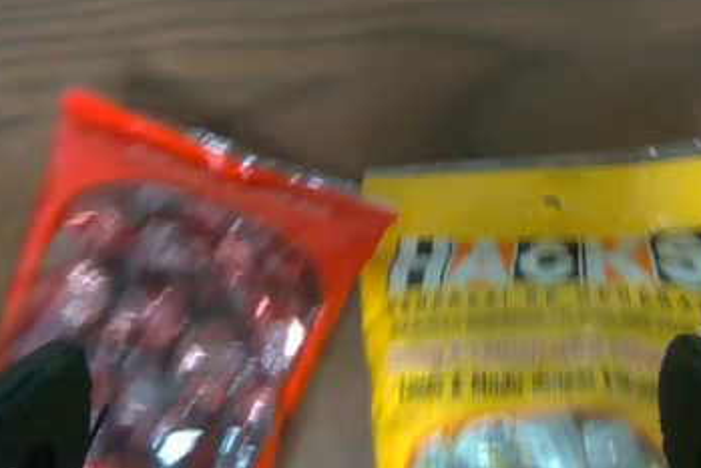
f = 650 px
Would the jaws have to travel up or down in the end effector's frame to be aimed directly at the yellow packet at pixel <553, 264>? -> down
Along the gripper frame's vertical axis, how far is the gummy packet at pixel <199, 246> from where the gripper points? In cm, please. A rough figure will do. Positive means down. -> 3
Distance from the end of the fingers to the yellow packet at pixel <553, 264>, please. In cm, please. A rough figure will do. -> 10
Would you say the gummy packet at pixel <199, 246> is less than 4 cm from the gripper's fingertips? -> no
